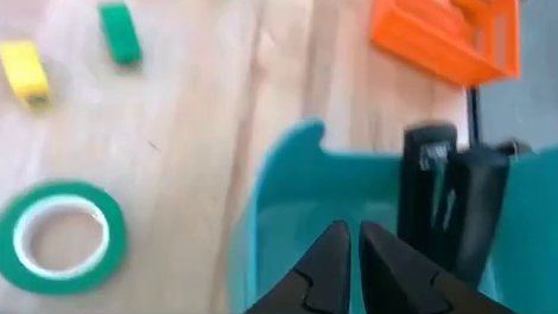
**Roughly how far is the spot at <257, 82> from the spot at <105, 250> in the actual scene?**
16.5 centimetres

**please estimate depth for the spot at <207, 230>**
26.3 centimetres

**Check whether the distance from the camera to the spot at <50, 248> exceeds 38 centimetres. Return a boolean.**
false

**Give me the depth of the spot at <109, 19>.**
26.4 centimetres

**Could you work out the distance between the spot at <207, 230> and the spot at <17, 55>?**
15.3 centimetres

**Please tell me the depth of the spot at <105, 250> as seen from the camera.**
21.9 centimetres

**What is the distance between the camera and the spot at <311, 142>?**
21.9 centimetres

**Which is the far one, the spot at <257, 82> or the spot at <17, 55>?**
the spot at <257, 82>

